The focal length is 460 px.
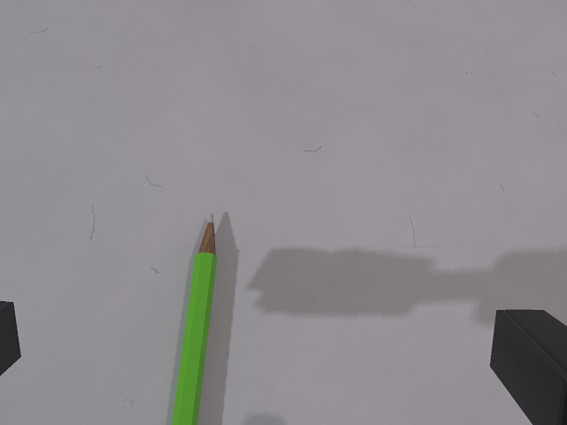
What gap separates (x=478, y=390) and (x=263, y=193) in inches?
4.68

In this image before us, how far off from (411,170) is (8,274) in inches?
6.86

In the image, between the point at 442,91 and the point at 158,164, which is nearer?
the point at 158,164

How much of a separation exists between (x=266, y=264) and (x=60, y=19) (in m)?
0.147

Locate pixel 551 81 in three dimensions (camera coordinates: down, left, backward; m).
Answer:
(-0.076, -0.156, -0.267)

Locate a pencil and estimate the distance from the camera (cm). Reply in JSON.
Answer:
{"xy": [197, 331], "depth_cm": 16.3}

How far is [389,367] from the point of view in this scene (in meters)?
0.181

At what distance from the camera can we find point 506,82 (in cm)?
25.8

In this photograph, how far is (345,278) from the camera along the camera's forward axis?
19.1cm

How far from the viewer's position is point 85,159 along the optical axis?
187 millimetres

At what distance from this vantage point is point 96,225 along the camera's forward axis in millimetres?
178

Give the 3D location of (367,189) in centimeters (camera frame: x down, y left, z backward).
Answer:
(-1.1, -3.8, -21.1)

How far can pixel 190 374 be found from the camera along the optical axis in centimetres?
15.7

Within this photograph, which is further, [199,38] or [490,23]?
[490,23]

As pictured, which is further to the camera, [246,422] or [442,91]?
[442,91]

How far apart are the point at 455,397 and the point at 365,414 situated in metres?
0.039

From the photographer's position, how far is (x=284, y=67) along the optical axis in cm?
22.8

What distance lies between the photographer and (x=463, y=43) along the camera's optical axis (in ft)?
0.864
